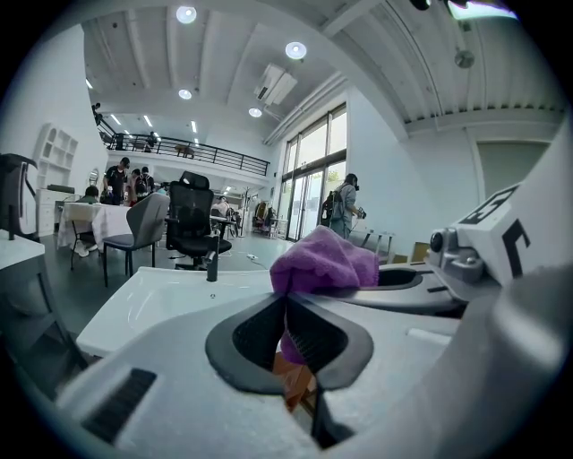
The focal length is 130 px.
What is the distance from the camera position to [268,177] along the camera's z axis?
5909 mm

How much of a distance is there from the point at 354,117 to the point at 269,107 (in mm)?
3463

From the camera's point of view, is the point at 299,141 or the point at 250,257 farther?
the point at 299,141

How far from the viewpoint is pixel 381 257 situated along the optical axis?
1.609m

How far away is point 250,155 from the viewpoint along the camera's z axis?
5514mm

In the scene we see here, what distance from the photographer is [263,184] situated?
5921 mm

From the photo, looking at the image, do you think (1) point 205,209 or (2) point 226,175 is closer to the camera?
(1) point 205,209

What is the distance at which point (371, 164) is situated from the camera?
2.196 metres

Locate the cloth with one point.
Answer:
(323, 263)

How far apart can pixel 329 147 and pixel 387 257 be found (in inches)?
130.79

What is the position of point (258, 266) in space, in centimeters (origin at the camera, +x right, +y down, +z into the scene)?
(-44.6, 62.5, 204.6)

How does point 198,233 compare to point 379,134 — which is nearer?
point 198,233

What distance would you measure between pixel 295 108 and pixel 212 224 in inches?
190.15

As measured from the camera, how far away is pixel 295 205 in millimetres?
4601

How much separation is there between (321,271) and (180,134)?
687.5 cm

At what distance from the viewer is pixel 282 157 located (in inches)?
212.77

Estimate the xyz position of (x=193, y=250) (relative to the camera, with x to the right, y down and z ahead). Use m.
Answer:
(-0.767, 0.197, 0.982)

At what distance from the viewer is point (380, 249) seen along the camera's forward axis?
177.4 cm
